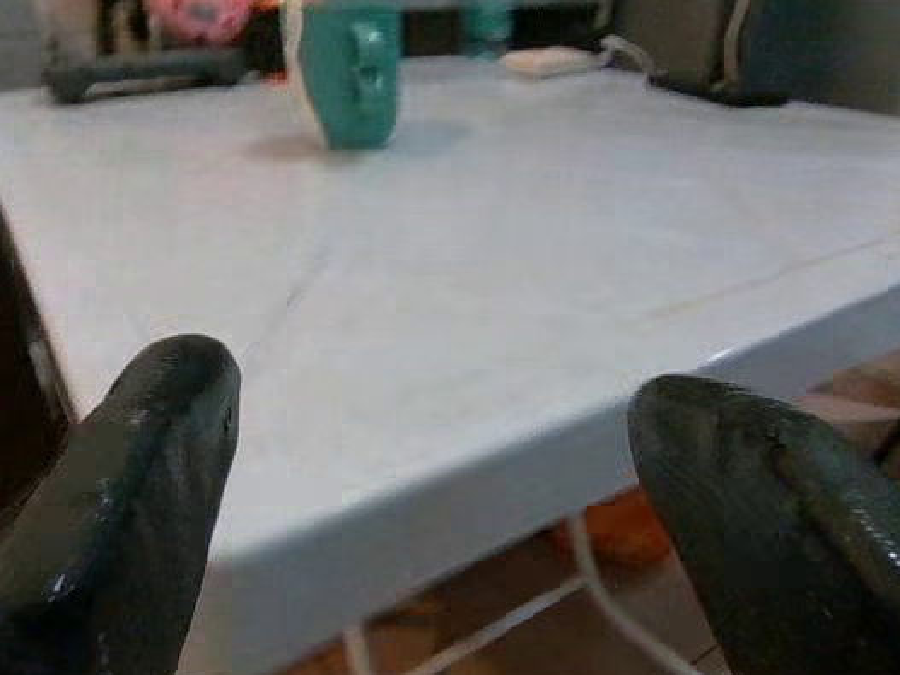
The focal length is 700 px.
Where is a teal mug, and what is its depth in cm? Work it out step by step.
Pixel: (340, 41)
Edge pixels: (287, 70), (398, 70)
Size in the image = 398 − 287 = 111 px
Actual size ≈ 7.3 cm
Depth = focal length × actual size / size in the image = 700 × 7.3 / 111 = 46.0 cm
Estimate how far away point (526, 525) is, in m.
0.205
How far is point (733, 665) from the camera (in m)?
0.079
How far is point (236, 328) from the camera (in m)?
0.253
